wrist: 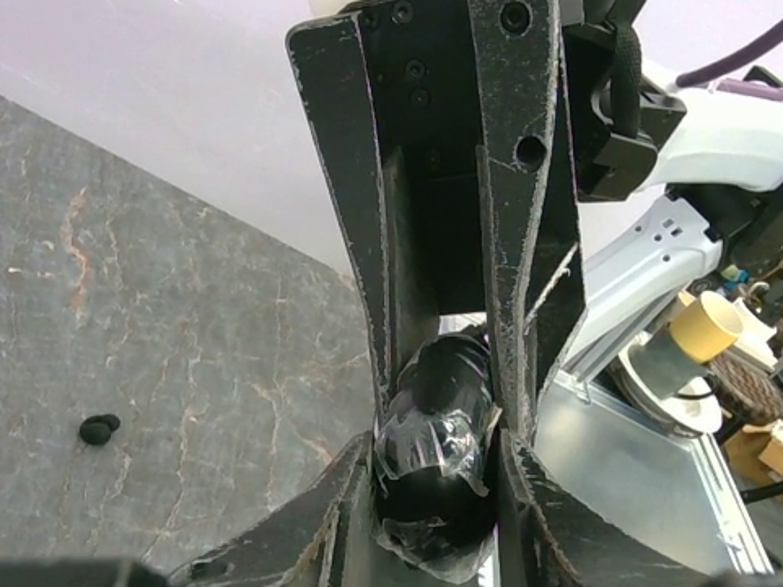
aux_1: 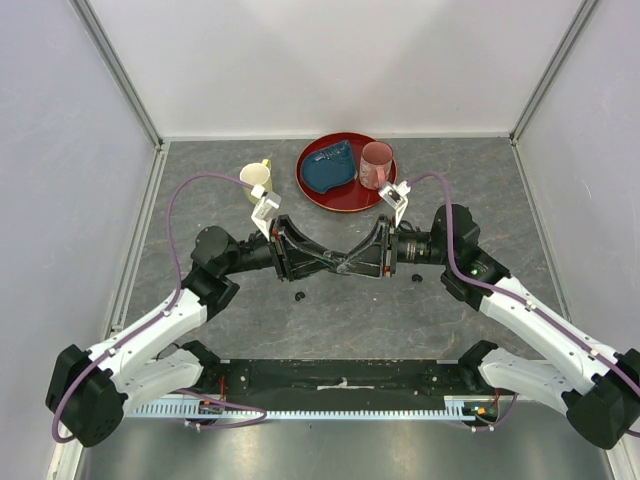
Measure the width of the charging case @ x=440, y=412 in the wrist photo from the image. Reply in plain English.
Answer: I'd put it at 2.5 centimetres.
